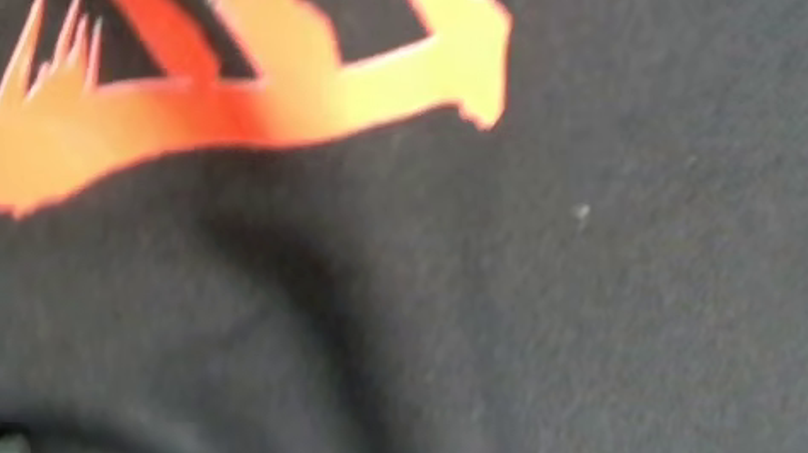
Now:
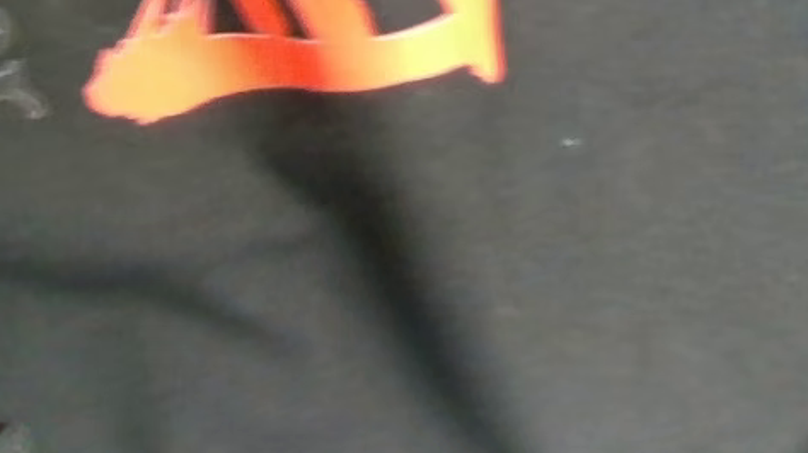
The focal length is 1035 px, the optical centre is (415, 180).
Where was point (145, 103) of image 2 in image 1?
[16, 185]
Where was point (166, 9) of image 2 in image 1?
[40, 58]
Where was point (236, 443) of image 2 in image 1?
out of view
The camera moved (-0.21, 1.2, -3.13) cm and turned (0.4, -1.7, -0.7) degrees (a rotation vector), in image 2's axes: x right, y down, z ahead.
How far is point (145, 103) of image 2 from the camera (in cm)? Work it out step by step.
In image 1: (16, 185)
Lens distortion: small
Corrected for the turn = (16, 185) rotated by (-0.4, 1.7, 0.7) degrees = (51, 187)
Disparity in x = 51 - 145 = -94 px
Pixels from centre = 51 - 415 = -364 px
Depth = (focal length * move right - pixels from centre * move ahead) / disparity = (1035 * (-0.21) - (-364) * (-3.13)) / (-94) = (-217.35 - 1139.32) / (-94) = -1356.67 / (-94) = 14.4 cm
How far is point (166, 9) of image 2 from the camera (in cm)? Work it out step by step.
In image 1: (40, 58)
Lens distortion: small
Corrected for the turn = (40, 58) rotated by (-0.4, 1.7, 0.7) degrees = (76, 62)
Disparity in x = 76 - 166 = -90 px
Pixels from centre = 76 - 415 = -339 px
Depth = (focal length * move right - pixels from centre * move ahead) / disparity = (1035 * (-0.21) - (-339) * (-3.13)) / (-90) = (-217.35 - 1061.07) / (-90) = -1278.42 / (-90) = 14.2 cm
